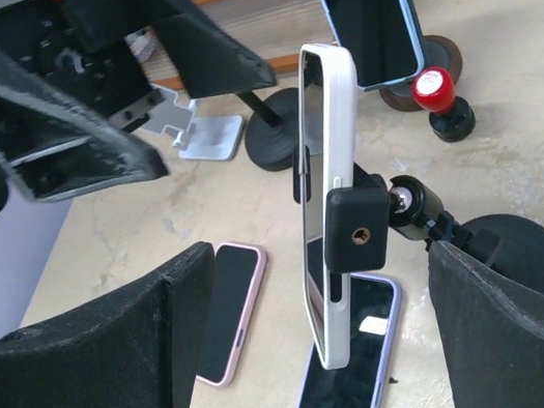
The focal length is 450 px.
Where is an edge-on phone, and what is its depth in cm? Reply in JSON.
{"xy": [328, 99], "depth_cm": 17.8}
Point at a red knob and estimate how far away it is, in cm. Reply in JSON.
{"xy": [432, 84], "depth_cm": 38.3}
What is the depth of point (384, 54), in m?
0.42
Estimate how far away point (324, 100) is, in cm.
18.4
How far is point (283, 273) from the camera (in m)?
0.49
